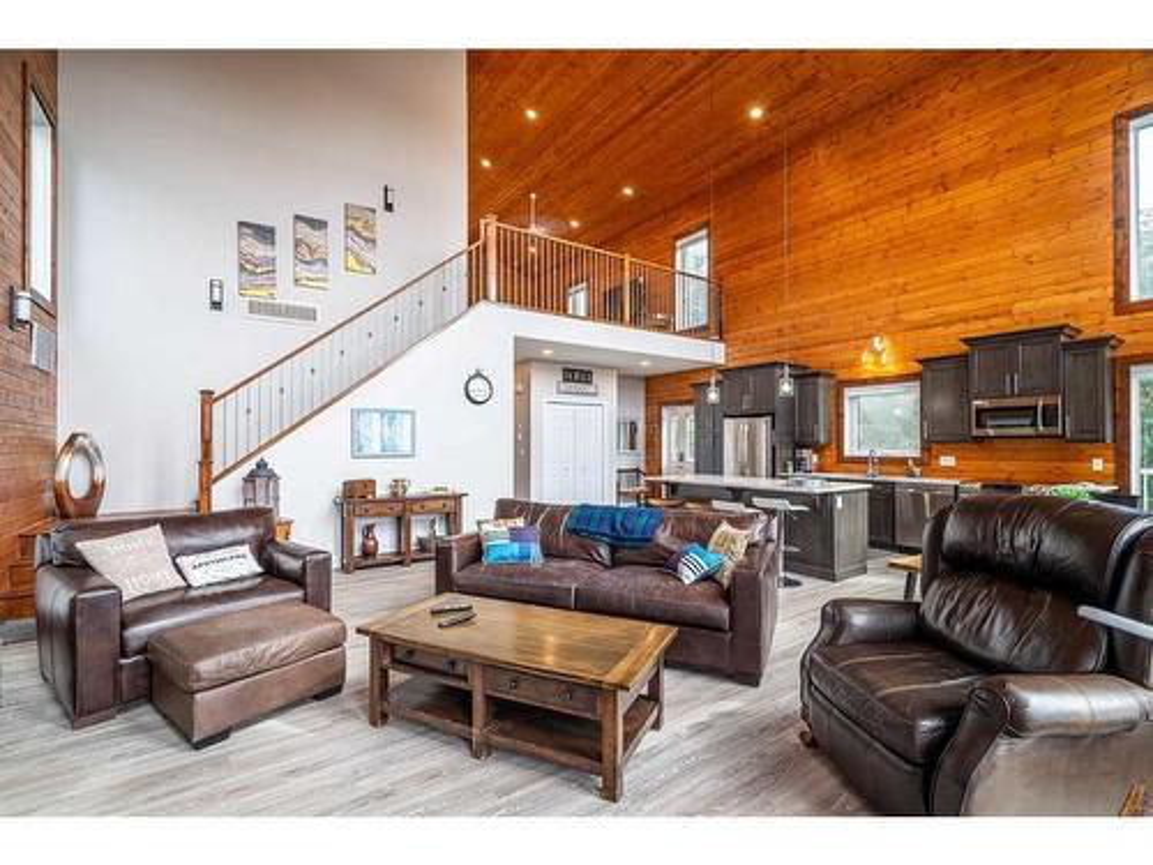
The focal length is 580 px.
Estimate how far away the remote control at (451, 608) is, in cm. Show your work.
Edges: (429, 611), (472, 605)
Real size parallel to the image plane ≈ 21.6 cm
Size in the image = √((472 - 429)² + (611 - 605)²) = 43 px
Depth = focal length · real size / size in the image = 580 · 21.6 / 43 = 291.3 cm
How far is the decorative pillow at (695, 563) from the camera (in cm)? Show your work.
Edges: (667, 563), (723, 563)
Real size parallel to the image plane ≈ 33.3 cm
Size in the image = 723 - 667 = 56 px
Depth = focal length · real size / size in the image = 580 · 33.3 / 56 = 344.9 cm
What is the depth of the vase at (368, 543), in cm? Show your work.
Edges: (369, 523), (369, 559)
Real size parallel to the image plane ≈ 36.4 cm
Size in the image = 559 - 523 = 36 px
Depth = focal length · real size / size in the image = 580 · 36.4 / 36 = 586.4 cm
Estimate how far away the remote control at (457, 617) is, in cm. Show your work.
Edges: (437, 624), (477, 613)
Real size parallel to the image plane ≈ 19.1 cm
Size in the image = √((477 - 437)² + (624 - 613)²) = 41 px
Depth = focal length · real size / size in the image = 580 · 19.1 / 41 = 270.2 cm
